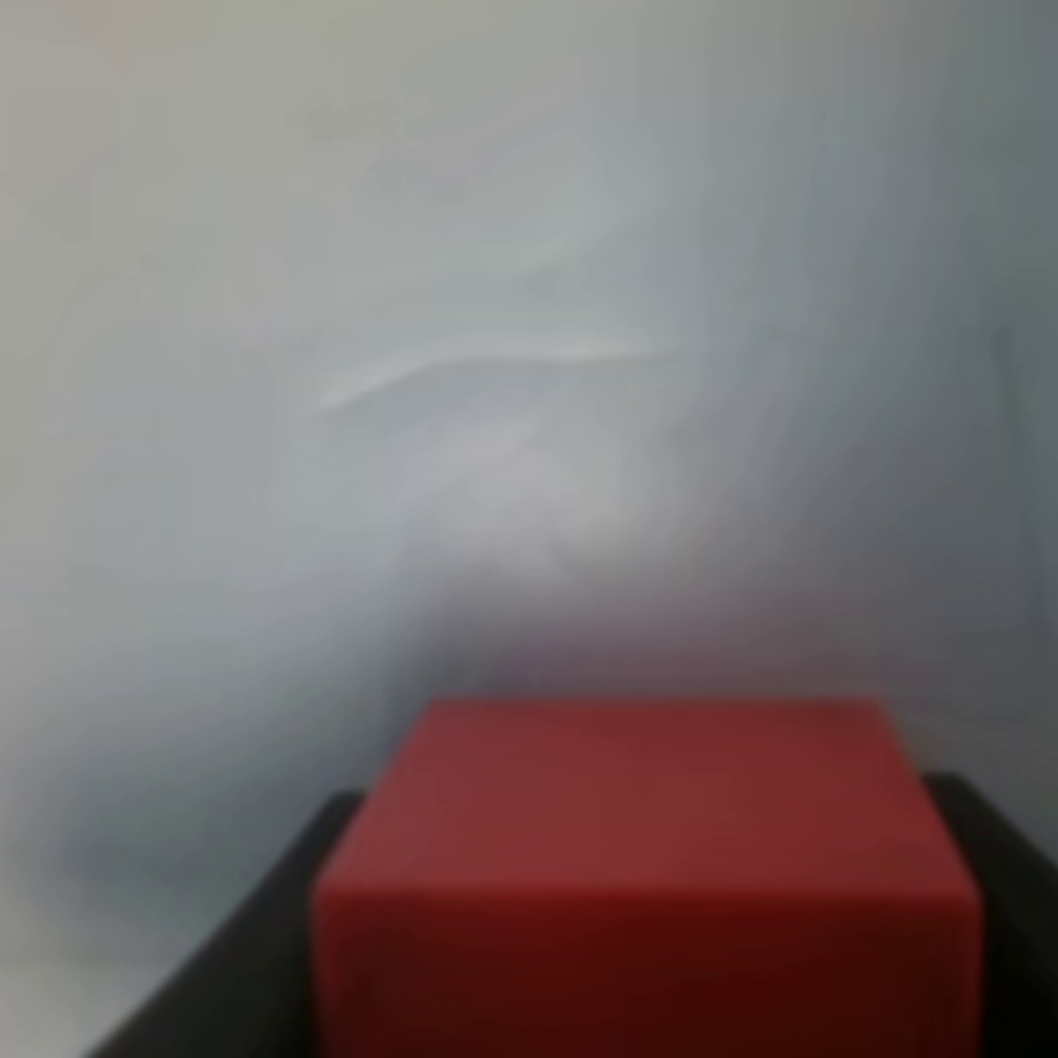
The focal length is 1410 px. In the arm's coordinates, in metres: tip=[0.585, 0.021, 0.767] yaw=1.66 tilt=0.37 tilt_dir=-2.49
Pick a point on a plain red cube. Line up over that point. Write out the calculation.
Plain red cube: at (654, 864)
Going straight down, the gripper lands at: (615, 855)
Gap right in the image ≈ 0.005 m
Gap up in the image ≈ 0.005 m
Image right, in the arm's axes = (cos(yaw), sin(yaw)) = (cos(1.66), sin(1.66)) = (-0.089, 0.996)
Image up, in the arm's axes = (-sin(yaw), cos(yaw)) = (-0.996, -0.089)
Move = gap right · image right + gap up · image up = 0.005 · (-0.089, 0.996) + 0.005 · (-0.996, -0.089) = (-0.005, 0.005) m
Target = tip + move = (0.585, 0.021) + (-0.005, 0.005) = (0.580, 0.026) m
Length of the move = √((-0.005)² + 0.005²) = 0.007 m
Already lined up (within 0.02 m)? 0.007 < 0.02, so yes
